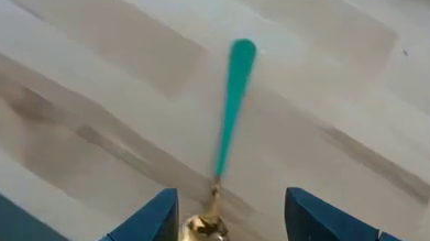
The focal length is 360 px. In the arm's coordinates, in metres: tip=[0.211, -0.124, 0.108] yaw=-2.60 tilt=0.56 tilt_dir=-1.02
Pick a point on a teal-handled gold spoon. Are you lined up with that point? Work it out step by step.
Teal-handled gold spoon: at (219, 172)
Going straight down, the gripper lands at: (223, 213)
Error right in the picture: about -0.002 m
Error up in the picture: about 0.026 m
Picture right, in the arm's axes = (cos(yaw), sin(yaw)) = (cos(-2.60), sin(-2.60)) = (-0.857, -0.516)
Picture up, in the arm's axes = (-sin(yaw), cos(yaw)) = (0.516, -0.857)
Move = error right * picture right + error up * picture up = -0.002 * (-0.857, -0.516) + 0.026 * (0.516, -0.857) = (0.015, -0.021) m
Target = tip + move = (0.211, -0.124) + (0.015, -0.021) = (0.226, -0.145) m
Length of the move = sqrt(0.015^2 + (-0.021)^2) = 0.026 m
Lined up (within 0.02 m)? 0.026 >= 0.02, so no
